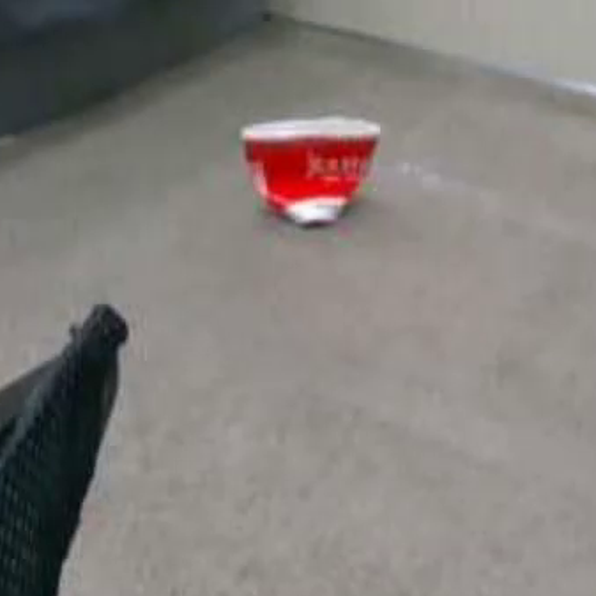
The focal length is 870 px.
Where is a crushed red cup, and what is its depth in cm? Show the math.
Position in the image: (310, 168)
Edges: (248, 171), (370, 171)
Size in the image = 370 - 248 = 122 px
Actual size ≈ 14.1 cm
Depth = focal length * actual size / size in the image = 870 * 14.1 / 122 = 100.5 cm
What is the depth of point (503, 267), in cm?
96.4
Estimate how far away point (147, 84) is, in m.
1.329
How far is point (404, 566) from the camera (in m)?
0.606
